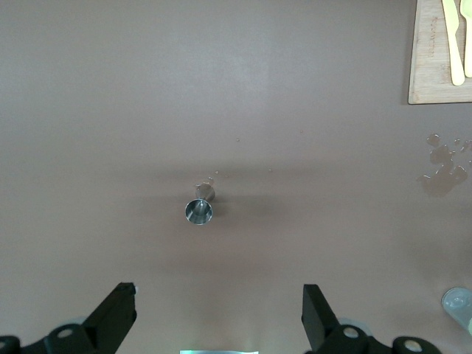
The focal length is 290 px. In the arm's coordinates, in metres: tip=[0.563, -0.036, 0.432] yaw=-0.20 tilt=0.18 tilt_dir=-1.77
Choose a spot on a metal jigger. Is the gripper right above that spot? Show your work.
Metal jigger: at (199, 210)
Where the gripper would land: (232, 153)
Gap right in the image ≈ -0.061 m
Gap up in the image ≈ -0.087 m
Image right, in the arm's axes = (cos(yaw), sin(yaw)) = (cos(-0.20), sin(-0.20)) = (0.980, -0.199)
Image up, in the arm's axes = (-sin(yaw), cos(yaw)) = (0.199, 0.980)
Move = gap right · image right + gap up · image up = -0.061 · (0.980, -0.199) + (-0.087) · (0.199, 0.980) = (-0.077, -0.073) m
Target = tip + move = (0.563, -0.036) + (-0.077, -0.073) = (0.486, -0.109) m
Length of the move = √((-0.077)² + (-0.073)²) = 0.106 m
Lined up (within 0.02 m)? 0.106 ≥ 0.02, so no
